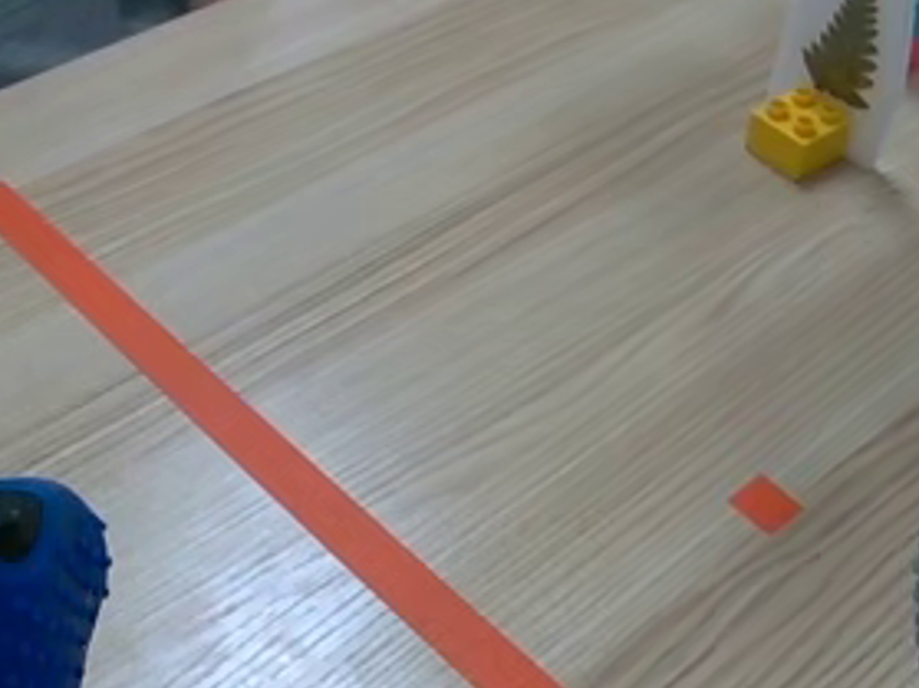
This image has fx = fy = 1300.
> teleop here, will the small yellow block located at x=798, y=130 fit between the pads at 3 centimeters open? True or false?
false
